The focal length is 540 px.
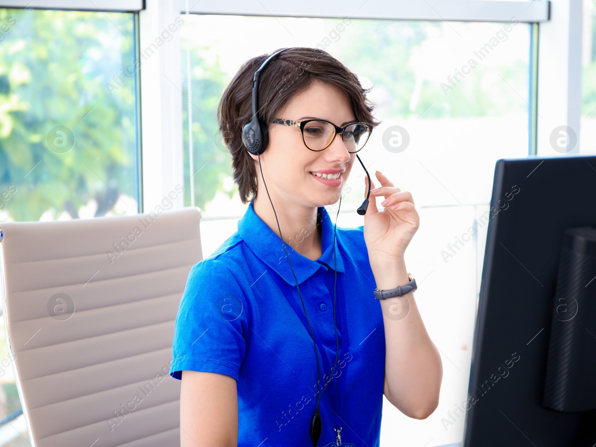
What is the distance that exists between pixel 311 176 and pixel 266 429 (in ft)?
1.64

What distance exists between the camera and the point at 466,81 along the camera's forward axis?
2.48 m

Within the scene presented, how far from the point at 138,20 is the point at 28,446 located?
184 cm

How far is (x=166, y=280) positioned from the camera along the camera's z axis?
1.41 metres

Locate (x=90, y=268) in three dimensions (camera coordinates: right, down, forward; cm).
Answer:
(-49, 10, 127)

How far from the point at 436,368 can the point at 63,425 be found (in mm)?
833

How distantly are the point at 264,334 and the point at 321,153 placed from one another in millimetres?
371

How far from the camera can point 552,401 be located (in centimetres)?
54

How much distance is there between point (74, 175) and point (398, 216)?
141cm

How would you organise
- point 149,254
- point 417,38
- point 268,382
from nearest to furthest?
point 268,382 < point 149,254 < point 417,38

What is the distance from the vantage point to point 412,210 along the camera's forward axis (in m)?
1.10

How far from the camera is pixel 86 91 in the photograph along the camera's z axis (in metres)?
2.00

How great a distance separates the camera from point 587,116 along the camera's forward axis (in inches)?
101

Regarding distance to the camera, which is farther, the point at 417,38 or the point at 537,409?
the point at 417,38

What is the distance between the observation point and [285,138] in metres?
1.09

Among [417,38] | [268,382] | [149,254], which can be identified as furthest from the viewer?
[417,38]

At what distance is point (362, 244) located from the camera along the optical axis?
1294mm

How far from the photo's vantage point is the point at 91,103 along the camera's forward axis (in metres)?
2.02

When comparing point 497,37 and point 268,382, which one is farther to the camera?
point 497,37

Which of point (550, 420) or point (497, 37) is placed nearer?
point (550, 420)

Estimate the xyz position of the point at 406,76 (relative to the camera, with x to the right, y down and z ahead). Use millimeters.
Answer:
(491, -665, 2419)

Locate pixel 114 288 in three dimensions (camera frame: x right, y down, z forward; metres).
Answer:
(-0.44, 0.16, 1.32)

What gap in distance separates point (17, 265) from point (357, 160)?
5.05ft
